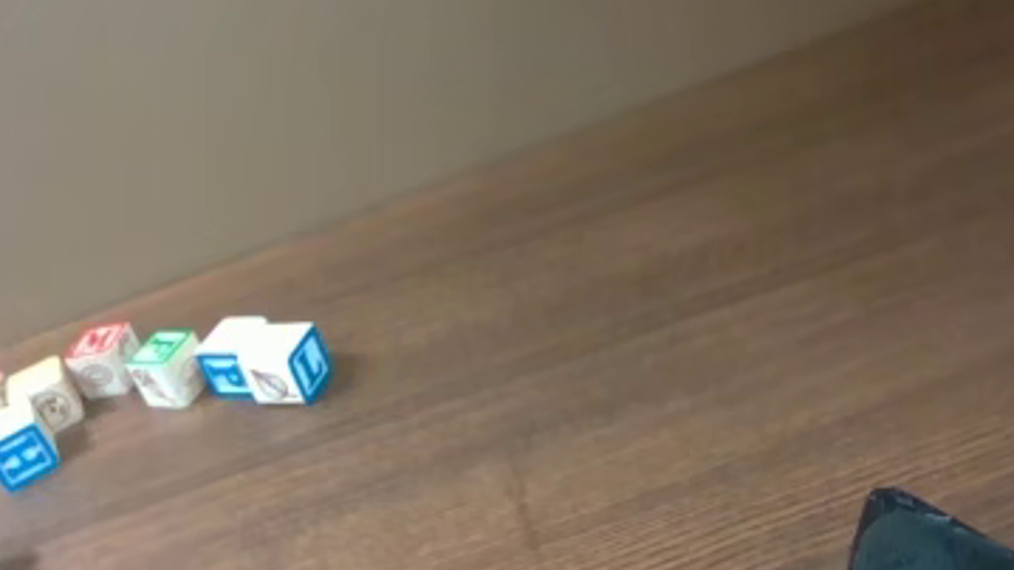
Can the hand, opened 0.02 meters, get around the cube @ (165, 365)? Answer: no
